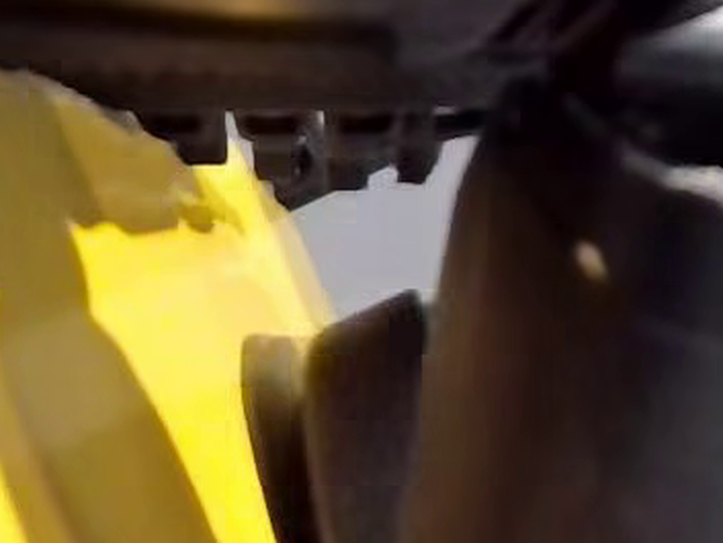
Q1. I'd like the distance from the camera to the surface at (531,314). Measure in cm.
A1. 5

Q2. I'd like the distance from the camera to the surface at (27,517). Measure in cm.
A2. 6

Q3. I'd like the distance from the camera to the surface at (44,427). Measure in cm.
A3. 7

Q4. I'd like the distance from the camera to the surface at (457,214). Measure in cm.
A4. 6

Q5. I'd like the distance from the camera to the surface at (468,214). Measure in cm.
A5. 6

